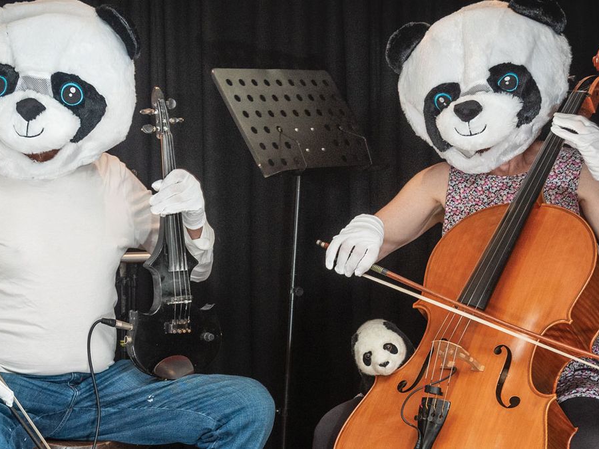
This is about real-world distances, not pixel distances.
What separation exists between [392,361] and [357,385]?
3.65ft

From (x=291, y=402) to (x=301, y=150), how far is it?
3.35 feet

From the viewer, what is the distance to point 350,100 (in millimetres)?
2865

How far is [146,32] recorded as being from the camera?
276 centimetres

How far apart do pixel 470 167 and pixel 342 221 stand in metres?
0.86

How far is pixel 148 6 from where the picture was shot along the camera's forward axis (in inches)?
109

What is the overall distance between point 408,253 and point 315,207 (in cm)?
36

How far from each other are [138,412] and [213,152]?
1138 millimetres

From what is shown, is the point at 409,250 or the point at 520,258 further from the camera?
the point at 409,250

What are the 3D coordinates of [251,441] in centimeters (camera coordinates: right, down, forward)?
(-11, 51, 192)

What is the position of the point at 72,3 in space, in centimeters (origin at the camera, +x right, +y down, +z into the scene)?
(-55, -54, 197)

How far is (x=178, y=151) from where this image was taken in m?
2.82

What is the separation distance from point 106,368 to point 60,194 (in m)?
0.44

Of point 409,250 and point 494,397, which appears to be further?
point 409,250

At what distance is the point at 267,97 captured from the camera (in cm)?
237

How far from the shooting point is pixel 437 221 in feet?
7.78

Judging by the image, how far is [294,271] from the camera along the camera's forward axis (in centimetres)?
250

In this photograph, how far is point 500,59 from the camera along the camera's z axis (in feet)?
6.68

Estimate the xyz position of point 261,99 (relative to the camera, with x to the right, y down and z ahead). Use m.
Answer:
(-0.11, -0.36, 2.35)

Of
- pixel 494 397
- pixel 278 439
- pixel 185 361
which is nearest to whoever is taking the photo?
pixel 494 397

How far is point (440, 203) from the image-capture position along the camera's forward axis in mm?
2285

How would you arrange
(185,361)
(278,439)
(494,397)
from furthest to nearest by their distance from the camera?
(278,439) > (185,361) > (494,397)
